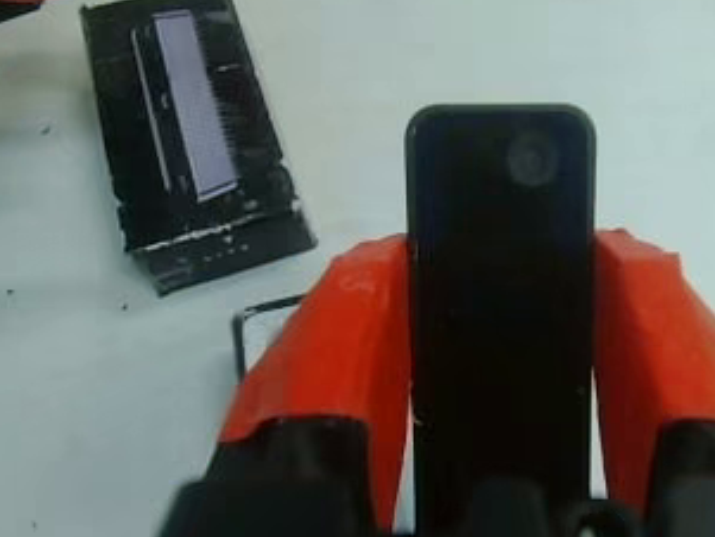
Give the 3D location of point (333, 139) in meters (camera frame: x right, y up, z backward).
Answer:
(-0.008, 0.047, -0.272)

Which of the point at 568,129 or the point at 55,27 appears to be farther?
the point at 55,27

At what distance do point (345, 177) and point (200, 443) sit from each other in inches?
4.08

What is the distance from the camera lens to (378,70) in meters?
0.29

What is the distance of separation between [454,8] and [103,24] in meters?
0.13

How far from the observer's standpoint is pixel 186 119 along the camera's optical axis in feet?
0.82

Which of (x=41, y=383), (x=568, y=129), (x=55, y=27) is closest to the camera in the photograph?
(x=568, y=129)

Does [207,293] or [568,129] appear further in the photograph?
[207,293]

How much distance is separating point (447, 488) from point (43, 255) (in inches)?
7.49

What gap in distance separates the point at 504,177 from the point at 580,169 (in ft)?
0.04

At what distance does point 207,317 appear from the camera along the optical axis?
24.0cm

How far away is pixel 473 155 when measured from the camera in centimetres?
10.8

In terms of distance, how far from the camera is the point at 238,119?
0.808 feet

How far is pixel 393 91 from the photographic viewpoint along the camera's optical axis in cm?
28.0

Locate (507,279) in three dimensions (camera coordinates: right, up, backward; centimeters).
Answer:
(2.3, -0.2, -11.0)

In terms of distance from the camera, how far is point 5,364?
9.52 inches

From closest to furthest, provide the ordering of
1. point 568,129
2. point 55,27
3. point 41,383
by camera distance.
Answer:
point 568,129 → point 41,383 → point 55,27

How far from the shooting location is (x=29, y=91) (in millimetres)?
300

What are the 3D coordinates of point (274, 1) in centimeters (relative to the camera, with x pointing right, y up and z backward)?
(-3.2, 10.9, -31.2)

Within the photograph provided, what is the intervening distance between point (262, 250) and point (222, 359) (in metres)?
0.04

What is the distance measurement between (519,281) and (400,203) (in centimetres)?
14.7

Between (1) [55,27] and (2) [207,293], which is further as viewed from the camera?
(1) [55,27]

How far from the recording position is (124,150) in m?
0.24
